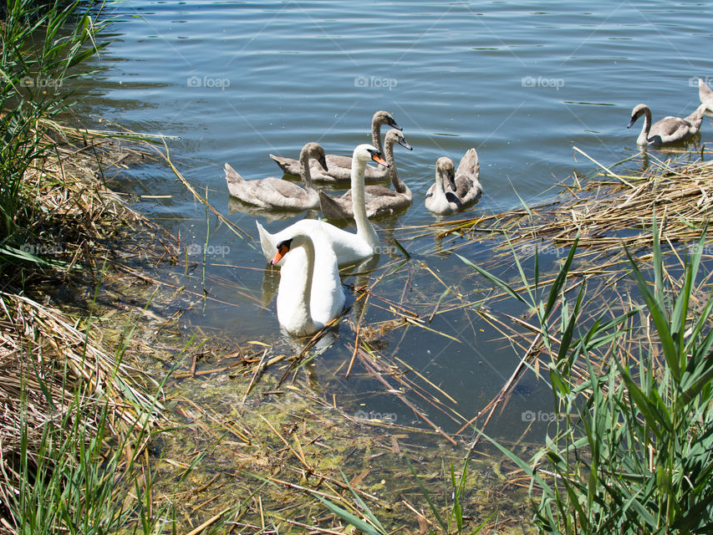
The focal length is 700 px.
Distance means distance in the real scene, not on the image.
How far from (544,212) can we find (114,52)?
33.9 ft

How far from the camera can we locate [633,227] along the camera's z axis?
20.6 ft

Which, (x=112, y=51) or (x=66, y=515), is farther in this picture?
(x=112, y=51)

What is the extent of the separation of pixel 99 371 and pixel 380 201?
444cm

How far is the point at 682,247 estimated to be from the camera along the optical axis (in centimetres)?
616

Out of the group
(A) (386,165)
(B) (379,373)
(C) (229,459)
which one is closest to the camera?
(C) (229,459)

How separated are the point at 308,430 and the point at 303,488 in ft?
2.46

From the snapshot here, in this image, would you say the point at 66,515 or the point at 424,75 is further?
the point at 424,75

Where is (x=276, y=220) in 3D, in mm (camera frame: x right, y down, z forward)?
(-941, -554, 8207)

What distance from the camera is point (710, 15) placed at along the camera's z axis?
15.9m

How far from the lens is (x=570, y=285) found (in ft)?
18.9

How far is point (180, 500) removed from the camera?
12.0ft

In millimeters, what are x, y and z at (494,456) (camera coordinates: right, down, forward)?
(798, 1090, 4040)

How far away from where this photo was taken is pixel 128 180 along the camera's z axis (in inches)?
328

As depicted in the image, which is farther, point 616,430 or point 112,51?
point 112,51

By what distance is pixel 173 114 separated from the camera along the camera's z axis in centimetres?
1082

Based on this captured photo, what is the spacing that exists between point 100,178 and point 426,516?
18.5 ft

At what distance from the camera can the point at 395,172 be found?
8568 mm

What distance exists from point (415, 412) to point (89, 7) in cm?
365

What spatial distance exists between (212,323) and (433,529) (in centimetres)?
272

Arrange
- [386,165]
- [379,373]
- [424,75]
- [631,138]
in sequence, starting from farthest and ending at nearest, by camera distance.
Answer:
[424,75], [631,138], [386,165], [379,373]

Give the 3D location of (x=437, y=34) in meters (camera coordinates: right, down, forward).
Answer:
(1.74, -5.00, 14.99)

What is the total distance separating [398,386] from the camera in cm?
474
